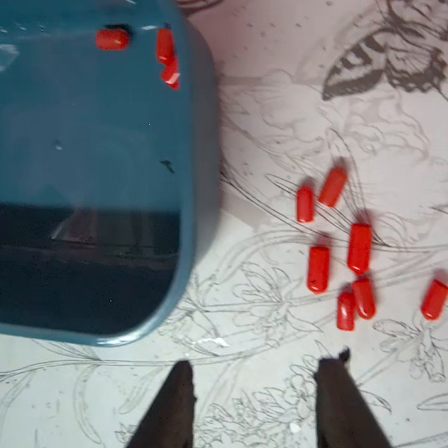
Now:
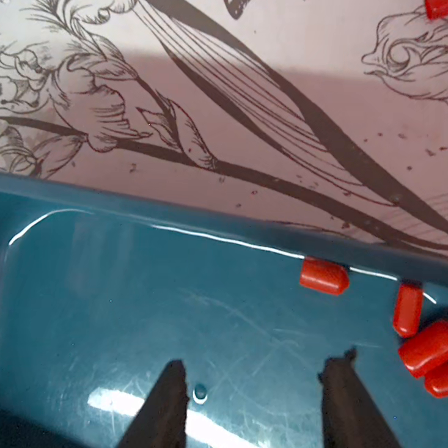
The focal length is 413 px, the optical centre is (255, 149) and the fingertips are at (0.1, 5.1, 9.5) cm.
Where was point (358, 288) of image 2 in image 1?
[136, 43]
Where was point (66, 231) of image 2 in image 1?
out of view
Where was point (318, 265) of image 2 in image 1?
[107, 31]
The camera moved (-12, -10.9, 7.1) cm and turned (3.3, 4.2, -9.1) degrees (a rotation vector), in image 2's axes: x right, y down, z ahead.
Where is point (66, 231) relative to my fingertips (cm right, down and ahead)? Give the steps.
Same point in image 1: out of view, so can't triangulate
Depth by eye: about 19.7 cm
Right of the camera: about -9.0 cm
Down from the camera: about 3.7 cm
Offset = (right, down, depth) - fingertips = (-9.0, 3.7, 19.7) - (0.1, 5.1, 9.5) = (-9.1, -1.4, 10.2) cm
Between the fingers? no
